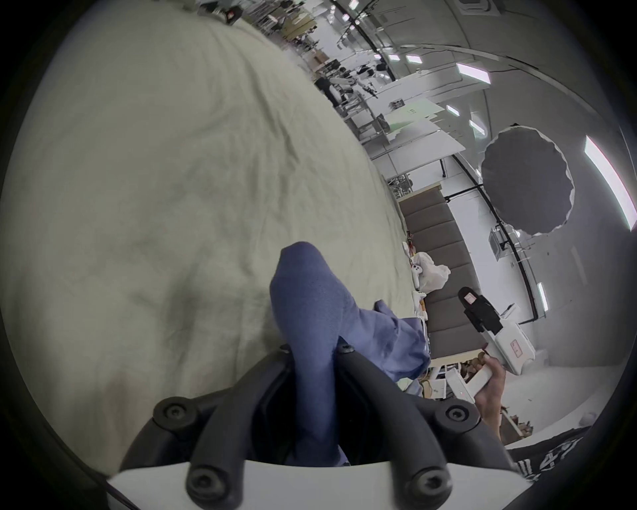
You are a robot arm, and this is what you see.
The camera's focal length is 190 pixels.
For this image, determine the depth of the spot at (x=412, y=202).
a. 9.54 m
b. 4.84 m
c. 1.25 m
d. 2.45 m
c

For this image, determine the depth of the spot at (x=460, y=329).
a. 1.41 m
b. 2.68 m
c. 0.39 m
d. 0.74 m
d

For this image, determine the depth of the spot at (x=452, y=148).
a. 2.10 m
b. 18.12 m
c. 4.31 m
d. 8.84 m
a

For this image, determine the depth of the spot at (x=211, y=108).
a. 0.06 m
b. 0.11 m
b

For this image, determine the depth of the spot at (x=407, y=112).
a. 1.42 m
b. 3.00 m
b

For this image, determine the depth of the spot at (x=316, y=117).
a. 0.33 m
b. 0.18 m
a

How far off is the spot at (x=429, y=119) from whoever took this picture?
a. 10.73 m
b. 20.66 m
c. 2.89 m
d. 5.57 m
c

